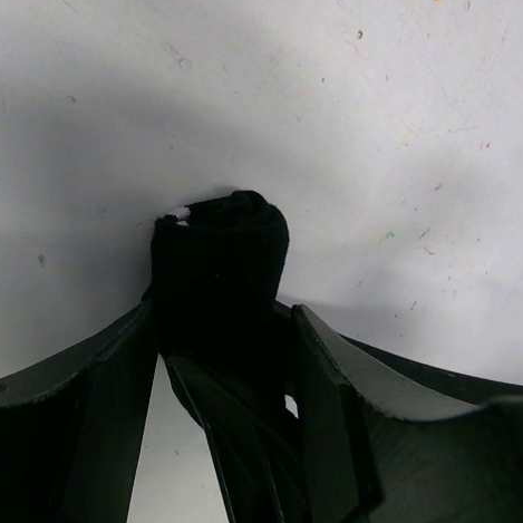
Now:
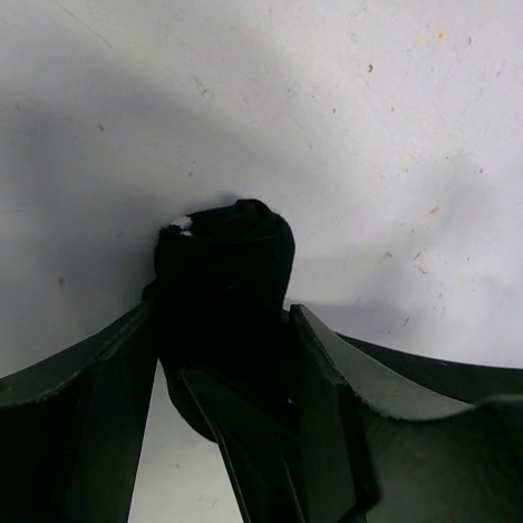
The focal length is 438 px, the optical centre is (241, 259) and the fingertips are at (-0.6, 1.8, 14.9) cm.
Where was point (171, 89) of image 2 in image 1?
[145, 58]
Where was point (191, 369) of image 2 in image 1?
[178, 356]
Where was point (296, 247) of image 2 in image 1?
[290, 238]
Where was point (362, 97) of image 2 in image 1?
[353, 65]
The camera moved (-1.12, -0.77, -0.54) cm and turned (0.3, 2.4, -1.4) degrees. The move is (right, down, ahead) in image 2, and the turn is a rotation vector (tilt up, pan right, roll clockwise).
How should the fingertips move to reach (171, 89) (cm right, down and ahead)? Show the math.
Match in image 1: (145, 58)
Lens distortion: small
Corrected for the turn = (145, 58) rotated by (-0.3, -2.4, 1.4) degrees = (131, 56)
Parallax in x = 131 - 171 = -40 px
Pixels from centre = 131 - 241 = -110 px
Depth = (focal length × move right - pixels from centre × move ahead) / parallax = (438 × (-1.12) - (-110) × (-0.54)) / (-40) = (-490.56 - 59.4) / (-40) = -549.96 / (-40) = 13.7 cm
Right of the camera = (x - centre x) × depth / focal length = (171 - 241) × 13.7 / 438 = -2.2 cm
Down from the camera = (y - centre y) × depth / focal length = (89 - 259) × 13.7 / 438 = -5.3 cm
Offset = (right, down, depth) - fingertips = (-2.2, -5.3, 13.7) - (-0.6, 1.8, 14.9) = (-1.6, -7.1, -1.2) cm
Would the fingertips close on that exact spot? no
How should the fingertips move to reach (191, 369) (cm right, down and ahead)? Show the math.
Match in image 1: (178, 356)
Lens distortion: small
Corrected for the turn = (178, 356) rotated by (-0.3, -2.4, 1.4) degrees = (157, 357)
Parallax in x = 157 - 191 = -34 px
Pixels from centre = 157 - 241 = -84 px
Depth = (focal length × move right - pixels from centre × move ahead) / parallax = (438 × (-1.12) - (-84) × (-0.54)) / (-34) = (-490.56 - 45.36) / (-34) = -535.92 / (-34) = 15.8 cm
Right of the camera = (x - centre x) × depth / focal length = (191 - 241) × 15.8 / 438 = -1.8 cm
Down from the camera = (y - centre y) × depth / focal length = (369 - 259) × 15.8 / 438 = 4.0 cm
Offset = (right, down, depth) - fingertips = (-1.8, 4.0, 15.8) - (-0.6, 1.8, 14.9) = (-1.2, 2.2, 0.9) cm
Would the fingertips close on that exact spot? no
